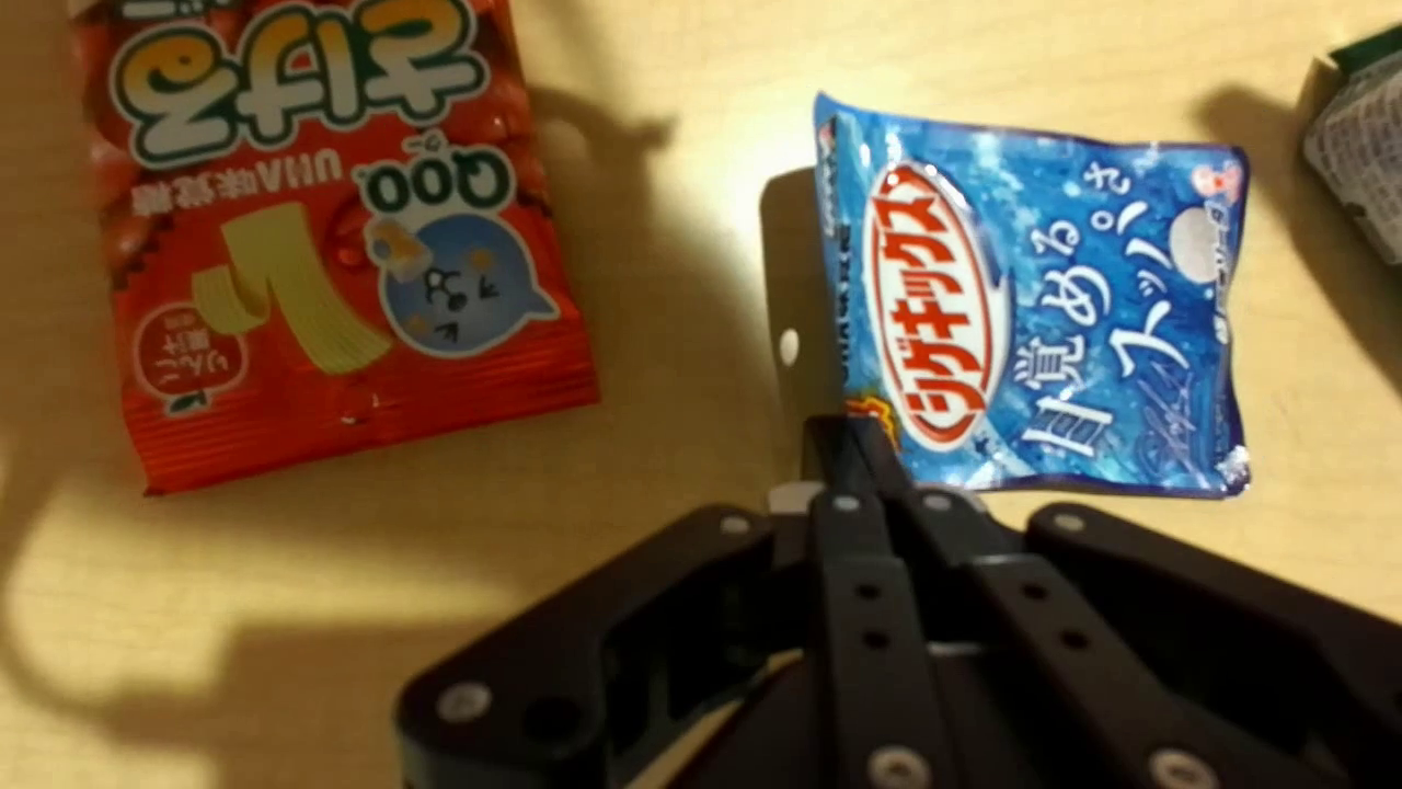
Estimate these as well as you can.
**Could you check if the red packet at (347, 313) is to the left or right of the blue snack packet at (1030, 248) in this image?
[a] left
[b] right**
a

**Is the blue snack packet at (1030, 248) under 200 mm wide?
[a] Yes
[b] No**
a

